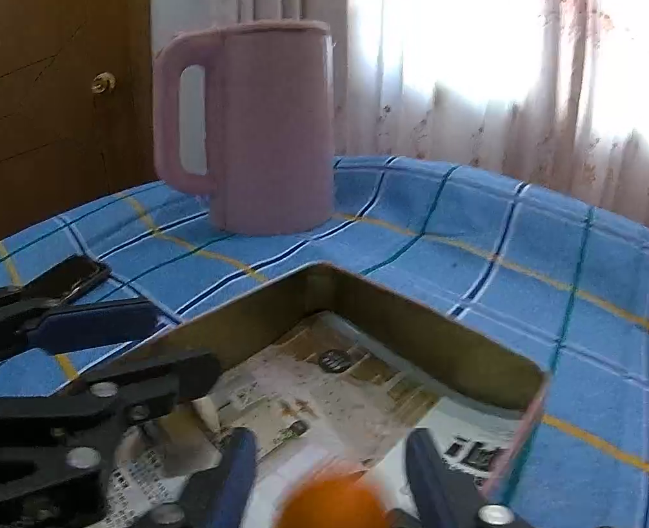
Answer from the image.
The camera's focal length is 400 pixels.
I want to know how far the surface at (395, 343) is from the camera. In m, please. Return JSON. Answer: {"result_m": 0.220}
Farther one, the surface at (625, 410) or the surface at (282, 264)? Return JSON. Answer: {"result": "surface at (282, 264)"}
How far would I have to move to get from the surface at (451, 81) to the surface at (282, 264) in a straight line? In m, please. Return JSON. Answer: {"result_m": 1.019}
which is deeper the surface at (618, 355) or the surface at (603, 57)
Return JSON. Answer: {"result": "surface at (603, 57)"}
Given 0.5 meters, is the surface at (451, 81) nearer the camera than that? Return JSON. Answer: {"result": false}
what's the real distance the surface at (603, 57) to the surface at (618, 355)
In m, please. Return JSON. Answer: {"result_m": 1.540}
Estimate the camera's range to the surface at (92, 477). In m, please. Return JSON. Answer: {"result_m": 0.063}
